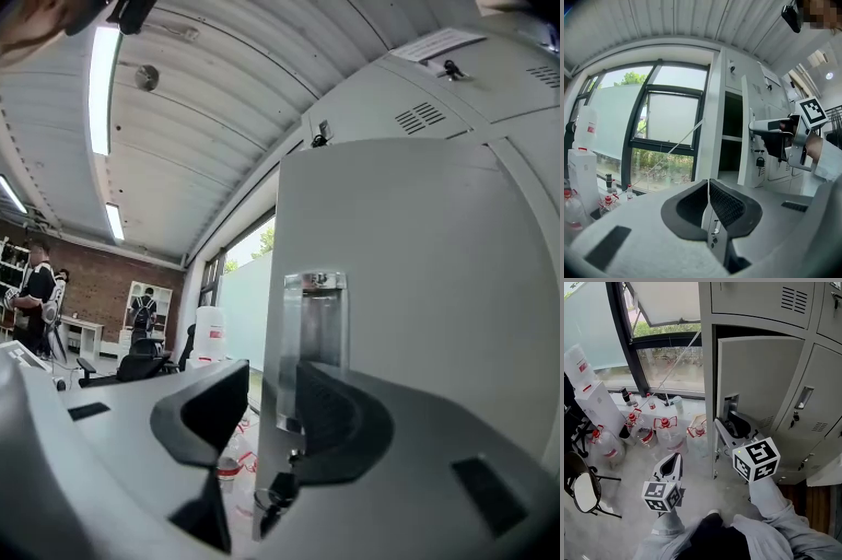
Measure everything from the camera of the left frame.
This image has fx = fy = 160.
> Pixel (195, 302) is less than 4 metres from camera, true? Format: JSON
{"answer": true}
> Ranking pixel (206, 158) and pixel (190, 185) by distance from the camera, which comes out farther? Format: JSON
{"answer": "pixel (190, 185)"}
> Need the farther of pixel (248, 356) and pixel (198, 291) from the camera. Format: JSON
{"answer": "pixel (198, 291)"}
